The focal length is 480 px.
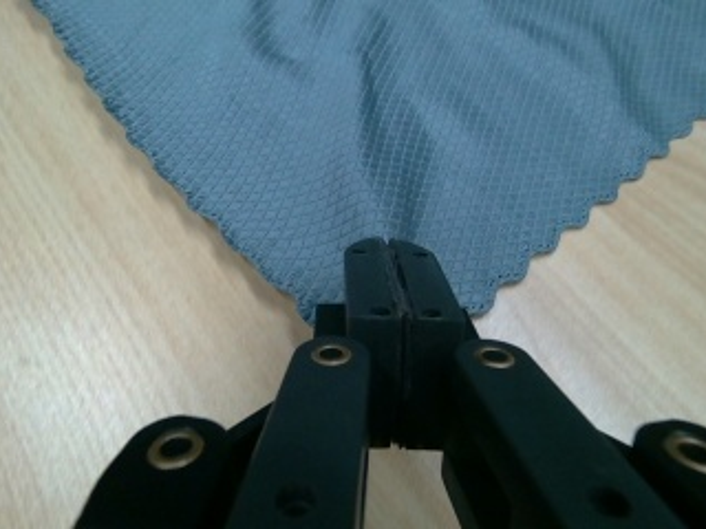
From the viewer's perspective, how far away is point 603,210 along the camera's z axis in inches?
5.40

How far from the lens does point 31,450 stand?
100mm

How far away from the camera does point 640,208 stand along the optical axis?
0.138 m

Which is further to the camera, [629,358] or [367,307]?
[629,358]

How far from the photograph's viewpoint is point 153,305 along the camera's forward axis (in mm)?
117

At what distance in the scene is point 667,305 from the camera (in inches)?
4.92

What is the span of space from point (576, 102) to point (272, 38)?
0.100 meters

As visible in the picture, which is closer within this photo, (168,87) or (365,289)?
(365,289)

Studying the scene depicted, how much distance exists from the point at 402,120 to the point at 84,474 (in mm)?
116

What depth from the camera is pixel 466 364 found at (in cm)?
7.0

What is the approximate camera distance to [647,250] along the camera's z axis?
13.2 centimetres

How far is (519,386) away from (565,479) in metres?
0.017

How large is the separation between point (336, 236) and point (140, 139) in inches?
2.49

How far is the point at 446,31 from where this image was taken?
16.4 cm

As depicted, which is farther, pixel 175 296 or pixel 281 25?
pixel 281 25

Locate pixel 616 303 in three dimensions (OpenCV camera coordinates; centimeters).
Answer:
(6.8, 1.0, 12.4)

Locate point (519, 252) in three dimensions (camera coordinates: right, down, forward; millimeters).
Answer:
(43, -3, 125)

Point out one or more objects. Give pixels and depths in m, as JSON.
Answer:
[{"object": "cloth", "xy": [431, 109], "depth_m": 0.143}]
